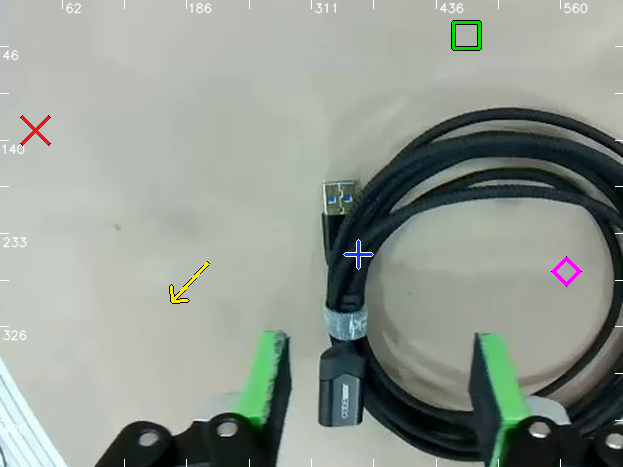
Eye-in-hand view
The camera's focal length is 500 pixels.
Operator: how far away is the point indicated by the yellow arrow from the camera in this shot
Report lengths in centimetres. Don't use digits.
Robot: Twenty-three centimetres.
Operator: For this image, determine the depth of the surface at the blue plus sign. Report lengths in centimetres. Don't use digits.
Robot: Eighteen centimetres.
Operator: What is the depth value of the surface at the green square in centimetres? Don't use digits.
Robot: Sixteen centimetres.
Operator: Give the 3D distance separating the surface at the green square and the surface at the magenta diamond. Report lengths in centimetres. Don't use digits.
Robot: Ten centimetres.
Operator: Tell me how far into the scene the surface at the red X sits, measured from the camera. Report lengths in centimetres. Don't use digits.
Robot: Twenty-two centimetres.
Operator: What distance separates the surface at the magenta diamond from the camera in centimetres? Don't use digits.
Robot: Eighteen centimetres.
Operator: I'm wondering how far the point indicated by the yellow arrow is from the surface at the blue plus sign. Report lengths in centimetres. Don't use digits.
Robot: Ten centimetres.
